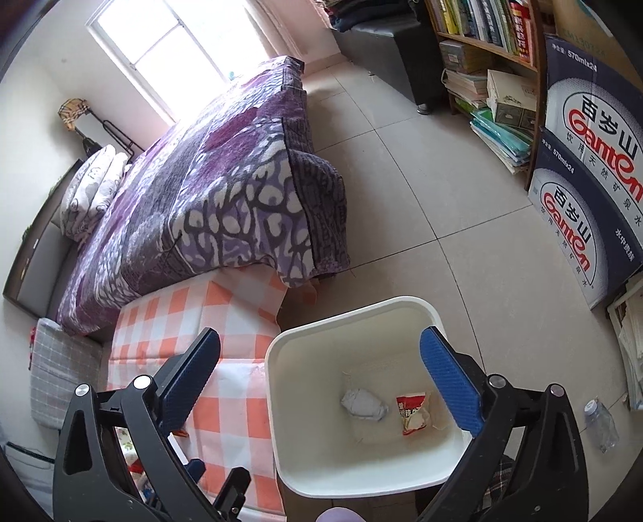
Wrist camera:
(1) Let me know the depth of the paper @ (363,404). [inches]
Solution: 16.8 inches
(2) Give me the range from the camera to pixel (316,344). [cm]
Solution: 33.2 centimetres
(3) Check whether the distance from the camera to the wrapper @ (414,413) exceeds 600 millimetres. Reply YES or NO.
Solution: NO
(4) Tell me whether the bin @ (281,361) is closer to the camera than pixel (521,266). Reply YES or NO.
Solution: YES
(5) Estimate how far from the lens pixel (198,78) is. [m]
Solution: 1.693 metres
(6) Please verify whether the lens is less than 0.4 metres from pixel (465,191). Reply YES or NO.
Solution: NO
